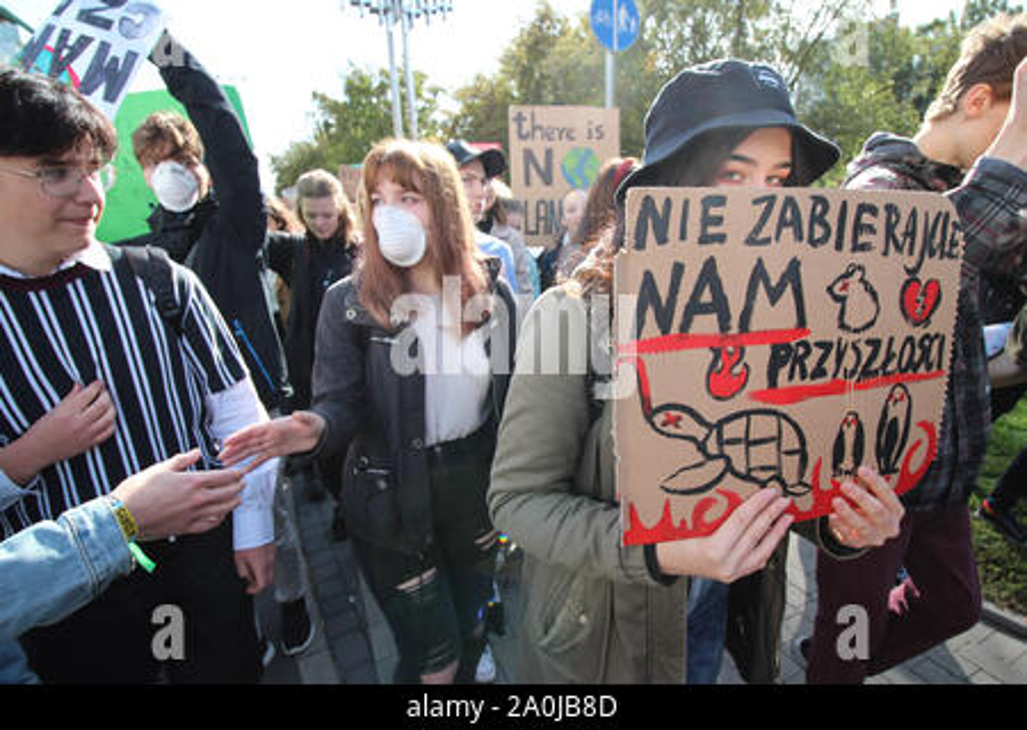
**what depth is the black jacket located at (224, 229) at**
1739 mm.

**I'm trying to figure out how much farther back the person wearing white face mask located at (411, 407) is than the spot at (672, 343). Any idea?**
550 mm.

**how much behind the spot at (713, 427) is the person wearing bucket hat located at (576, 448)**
138 mm.

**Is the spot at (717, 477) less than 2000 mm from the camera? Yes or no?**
Yes.

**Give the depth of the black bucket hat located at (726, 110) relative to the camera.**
959 mm.

